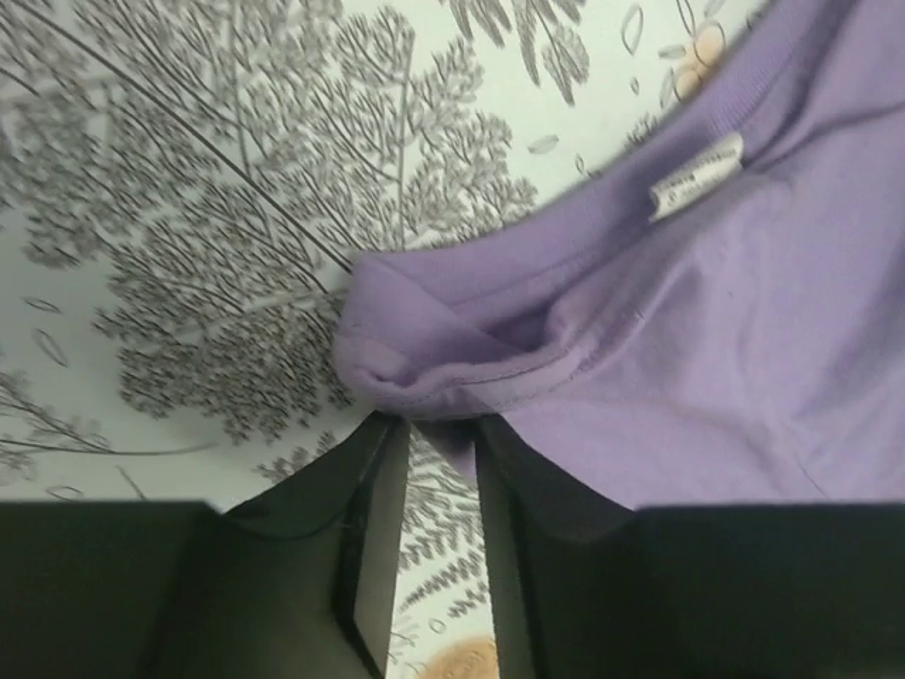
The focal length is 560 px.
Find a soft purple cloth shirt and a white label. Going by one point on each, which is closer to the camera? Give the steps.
Soft purple cloth shirt: at (709, 354), depth ≈ 15.6 cm
White label: at (717, 161), depth ≈ 13.4 cm
Comparison: 13.4 < 15.6
Closer to the camera: white label
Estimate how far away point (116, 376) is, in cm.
12.1
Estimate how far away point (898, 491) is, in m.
0.256
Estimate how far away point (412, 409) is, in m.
0.135
